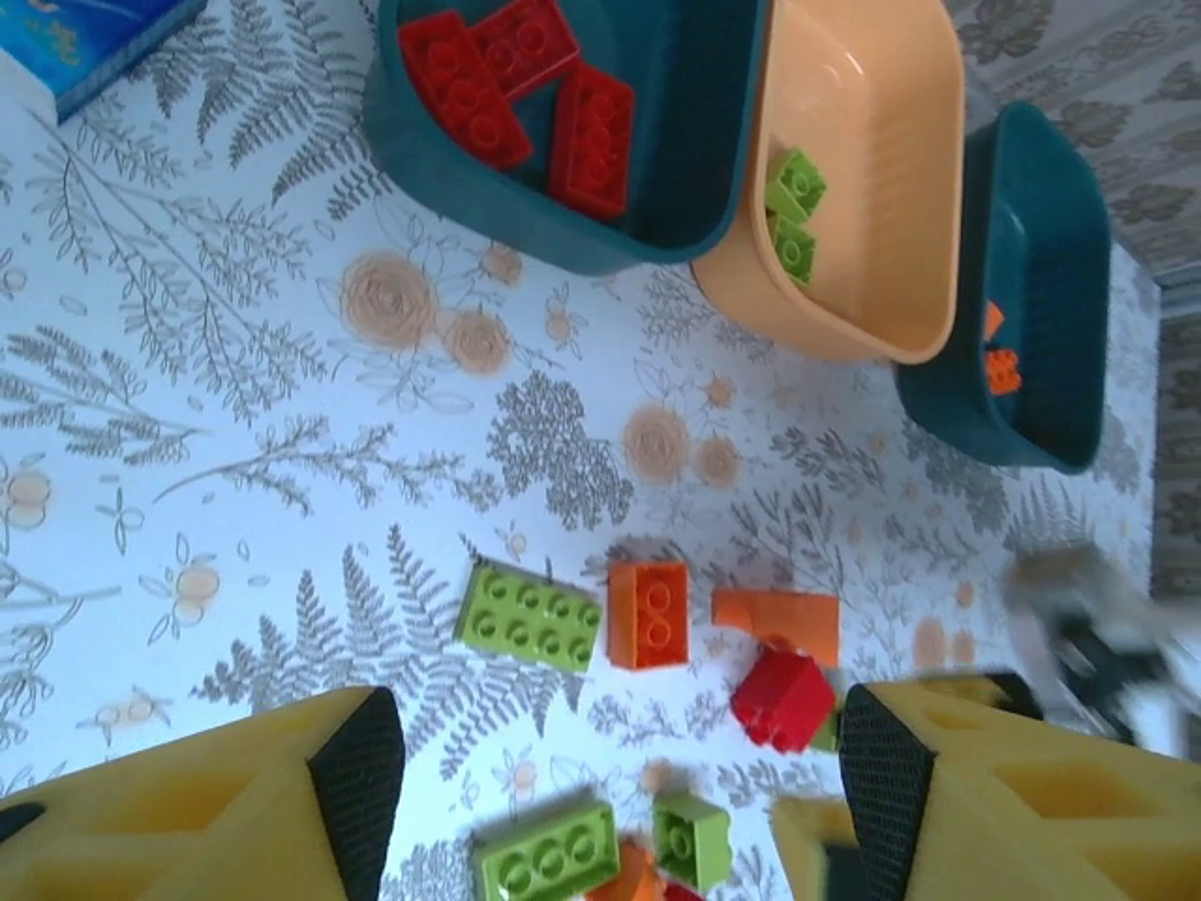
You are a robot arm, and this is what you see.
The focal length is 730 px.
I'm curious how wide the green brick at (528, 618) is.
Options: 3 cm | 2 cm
3 cm
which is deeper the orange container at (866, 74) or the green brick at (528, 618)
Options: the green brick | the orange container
the orange container
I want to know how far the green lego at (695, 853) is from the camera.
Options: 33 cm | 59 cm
33 cm
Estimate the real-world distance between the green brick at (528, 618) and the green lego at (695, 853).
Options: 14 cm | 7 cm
14 cm
